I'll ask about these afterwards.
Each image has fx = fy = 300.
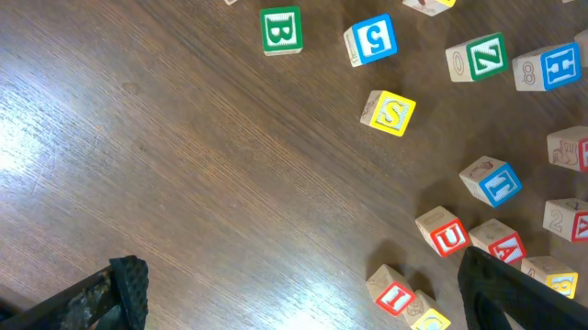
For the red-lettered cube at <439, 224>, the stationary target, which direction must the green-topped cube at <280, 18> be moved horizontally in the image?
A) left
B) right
B
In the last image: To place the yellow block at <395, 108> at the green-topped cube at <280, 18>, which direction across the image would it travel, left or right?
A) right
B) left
B
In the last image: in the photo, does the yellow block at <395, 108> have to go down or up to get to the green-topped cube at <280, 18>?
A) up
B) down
A
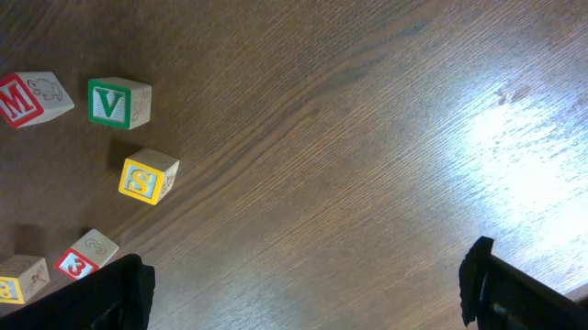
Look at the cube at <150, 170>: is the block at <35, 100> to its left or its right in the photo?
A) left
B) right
A
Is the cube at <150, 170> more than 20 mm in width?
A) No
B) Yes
B
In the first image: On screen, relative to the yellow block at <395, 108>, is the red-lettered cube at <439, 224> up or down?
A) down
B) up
A
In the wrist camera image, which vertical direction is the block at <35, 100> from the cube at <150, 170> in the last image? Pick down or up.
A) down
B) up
B
